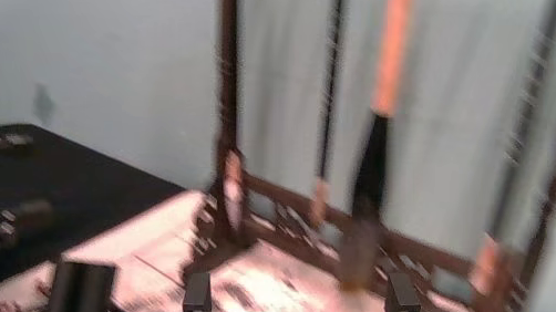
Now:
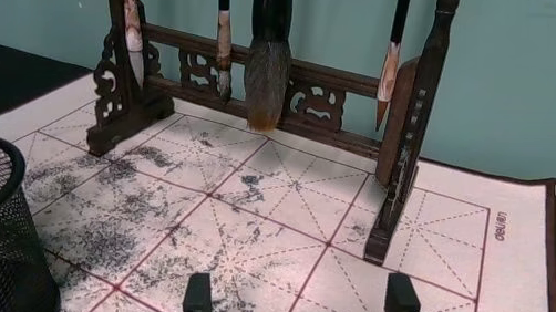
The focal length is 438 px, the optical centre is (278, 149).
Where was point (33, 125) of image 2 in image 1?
[131, 248]
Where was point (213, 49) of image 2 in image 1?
[306, 207]
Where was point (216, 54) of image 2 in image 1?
[309, 213]
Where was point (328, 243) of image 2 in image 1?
out of view
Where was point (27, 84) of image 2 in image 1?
[128, 202]
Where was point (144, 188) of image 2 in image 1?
out of view
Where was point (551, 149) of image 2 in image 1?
out of view
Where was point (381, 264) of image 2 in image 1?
out of view
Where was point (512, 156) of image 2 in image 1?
out of view
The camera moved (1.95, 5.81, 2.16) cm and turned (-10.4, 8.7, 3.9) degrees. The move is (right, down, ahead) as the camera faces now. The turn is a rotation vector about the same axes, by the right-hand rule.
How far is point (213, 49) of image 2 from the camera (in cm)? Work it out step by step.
In image 1: (306, 207)
Lens distortion: small
With the camera's turn undone = (306, 207) rotated by (10.4, -8.7, -3.9) degrees = (240, 127)
Parallax in y = 127 - 49 = 78 px
Pixels from centre = 127 - 149 = -22 px
Depth = (focal length * move down - pixels from centre * move ahead) / parallax = (438 * 5.81 - (-22) * 2.16) / 78 = (2544.78 - (-47.52)) / 78 = 2592.3 / 78 = 33.2 cm
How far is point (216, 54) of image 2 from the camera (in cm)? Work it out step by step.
In image 1: (309, 213)
Lens distortion: small
With the camera's turn undone = (309, 213) rotated by (10.4, -8.7, -3.9) degrees = (244, 133)
Parallax in y = 133 - 54 = 79 px
Pixels from centre = 133 - 149 = -16 px
Depth = (focal length * move down - pixels from centre * move ahead) / parallax = (438 * 5.81 - (-16) * 2.16) / 79 = (2544.78 - (-34.56)) / 79 = 2579.34 / 79 = 32.6 cm
